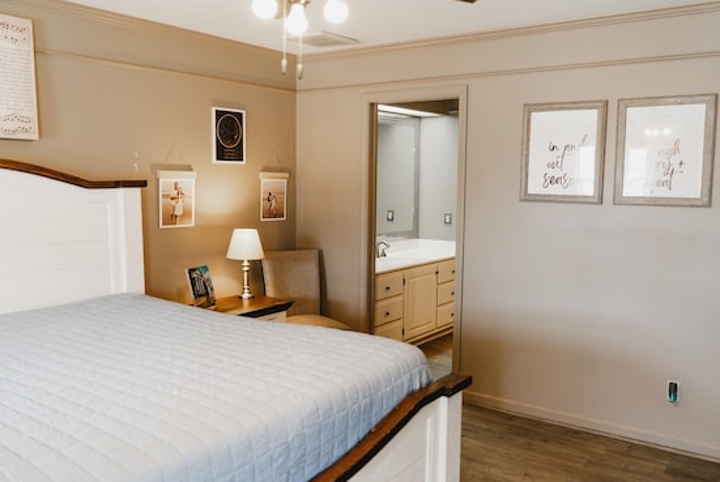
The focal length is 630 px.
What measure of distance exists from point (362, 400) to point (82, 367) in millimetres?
906

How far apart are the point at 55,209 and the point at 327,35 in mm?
1872

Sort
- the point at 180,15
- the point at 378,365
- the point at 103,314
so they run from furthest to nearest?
the point at 180,15, the point at 103,314, the point at 378,365

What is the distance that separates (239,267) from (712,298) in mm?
2815

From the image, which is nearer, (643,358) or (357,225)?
(643,358)

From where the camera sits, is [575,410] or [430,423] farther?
[575,410]

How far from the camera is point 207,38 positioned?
3.92 m

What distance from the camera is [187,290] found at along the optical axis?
3.92 meters

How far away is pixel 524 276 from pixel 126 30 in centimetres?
269

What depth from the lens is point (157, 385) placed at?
72.7 inches

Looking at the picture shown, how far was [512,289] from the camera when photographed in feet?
12.8

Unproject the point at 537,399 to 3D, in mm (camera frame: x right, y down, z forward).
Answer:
(1081, 963, 3872)

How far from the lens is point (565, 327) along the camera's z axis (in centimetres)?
373

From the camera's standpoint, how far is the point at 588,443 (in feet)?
11.6

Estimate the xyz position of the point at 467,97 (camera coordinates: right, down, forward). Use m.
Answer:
(0.67, -0.89, 3.97)

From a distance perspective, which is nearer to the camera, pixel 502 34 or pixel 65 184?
pixel 65 184

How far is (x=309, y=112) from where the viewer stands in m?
4.65

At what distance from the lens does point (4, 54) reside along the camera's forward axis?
2.96 meters

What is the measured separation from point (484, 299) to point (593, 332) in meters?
0.68

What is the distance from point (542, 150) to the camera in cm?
372

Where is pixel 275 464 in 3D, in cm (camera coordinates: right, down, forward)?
(-22, 58, 163)

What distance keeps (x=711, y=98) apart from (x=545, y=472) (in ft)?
6.74

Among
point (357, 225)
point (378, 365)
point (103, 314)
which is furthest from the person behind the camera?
point (357, 225)
